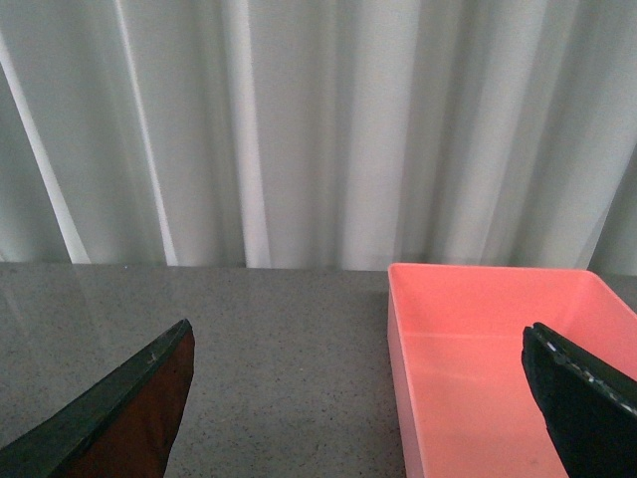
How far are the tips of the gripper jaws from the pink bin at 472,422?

About 15.1 inches from the pink bin at 472,422.

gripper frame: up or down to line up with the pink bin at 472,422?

You'd move down.

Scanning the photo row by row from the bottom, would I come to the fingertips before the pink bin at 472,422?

No.

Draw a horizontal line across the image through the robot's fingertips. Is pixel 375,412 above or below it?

In the image, pixel 375,412 is below the robot's fingertips.

